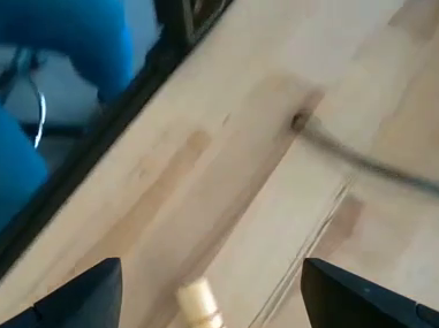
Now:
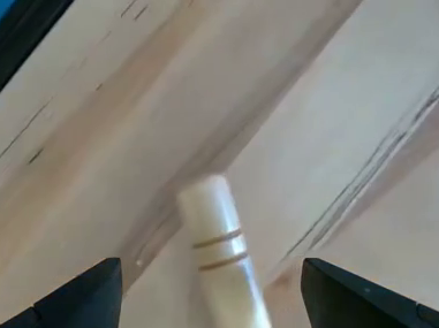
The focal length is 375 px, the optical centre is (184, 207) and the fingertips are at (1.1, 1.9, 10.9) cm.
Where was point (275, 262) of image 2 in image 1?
out of view
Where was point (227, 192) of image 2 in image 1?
[208, 287]
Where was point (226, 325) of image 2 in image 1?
out of view
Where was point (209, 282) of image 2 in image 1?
out of view
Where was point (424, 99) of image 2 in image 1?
[321, 221]
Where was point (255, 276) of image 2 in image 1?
out of view
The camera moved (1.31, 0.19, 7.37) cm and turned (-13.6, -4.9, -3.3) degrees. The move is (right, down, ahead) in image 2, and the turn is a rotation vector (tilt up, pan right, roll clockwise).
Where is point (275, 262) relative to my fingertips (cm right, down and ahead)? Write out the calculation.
Same point in image 1: out of view, so can't triangulate
Depth by eye: about 13.3 cm
Right of the camera = (x - centre x) * depth / focal length = (275 - 184) * 13.3 / 375 = 3.2 cm
Down from the camera = (y - centre y) * depth / focal length = (262 - 207) * 13.3 / 375 = 2.0 cm
From the fingertips = (right, down, depth) - fingertips = (3.2, 2.0, 13.3) - (1.1, 1.9, 10.9) = (2.1, 0.1, 2.4) cm
If I closed now, would that point be between the fingertips? no
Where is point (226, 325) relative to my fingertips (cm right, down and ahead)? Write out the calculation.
Same point in image 1: out of view, so can't triangulate
Depth by eye: about 12.2 cm
Right of the camera = (x - centre x) * depth / focal length = (226 - 184) * 12.2 / 375 = 1.4 cm
Down from the camera = (y - centre y) * depth / focal length = (325 - 207) * 12.2 / 375 = 3.8 cm
From the fingertips = (right, down, depth) - fingertips = (1.4, 3.8, 12.2) - (1.1, 1.9, 10.9) = (0.3, 1.9, 1.3) cm
If I closed now, would that point be between the fingertips? no
